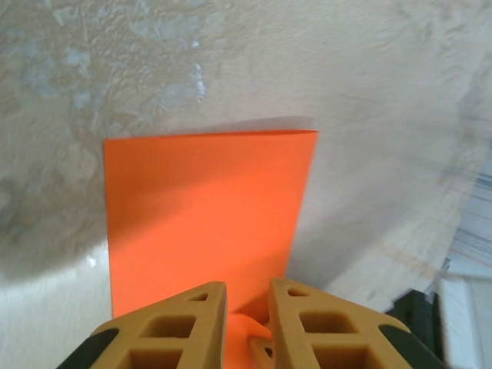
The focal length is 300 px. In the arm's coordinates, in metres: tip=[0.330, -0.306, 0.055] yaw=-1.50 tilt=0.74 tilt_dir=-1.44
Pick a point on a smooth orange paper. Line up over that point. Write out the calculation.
Smooth orange paper: pixel (204, 207)
Spot straight below the gripper: (181, 240)
Error right in the picture ≈ 0.011 m
Error up in the picture ≈ 0.011 m
Picture right, in the arm's axes = (cos(yaw), sin(yaw)) = (cos(-1.50), sin(-1.50)) = (0.071, -0.997)
Picture up, in the arm's axes = (-sin(yaw), cos(yaw)) = (0.997, 0.071)
Move = error right × picture right + error up × picture up = 0.011 × (0.071, -0.997) + 0.011 × (0.997, 0.071) = (0.012, -0.010) m
Target = tip + move = (0.330, -0.306) + (0.012, -0.010) = (0.342, -0.316) m
Distance to move = √(0.012² + (-0.010)²) = 0.016 m
Lined up already (within 0.02 m)? 0.016 < 0.02, so yes
